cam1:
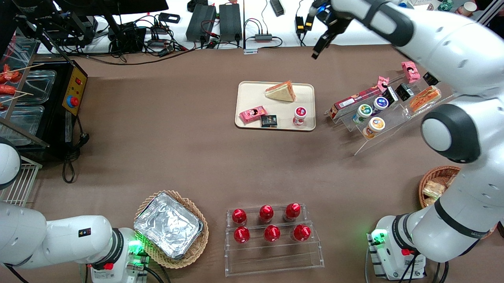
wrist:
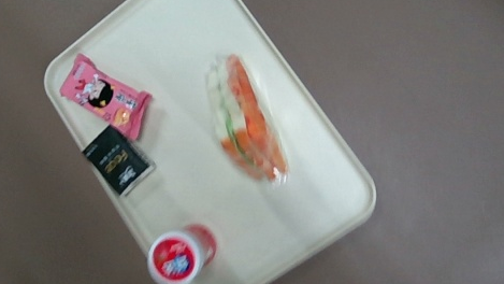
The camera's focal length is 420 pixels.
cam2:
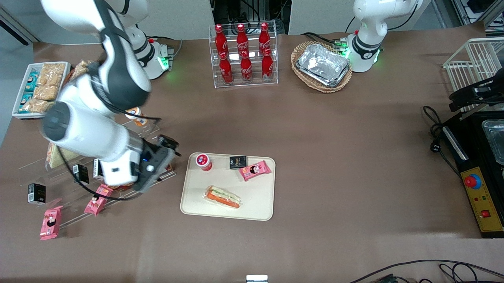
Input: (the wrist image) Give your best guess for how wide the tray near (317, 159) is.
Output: ~27.1 centimetres
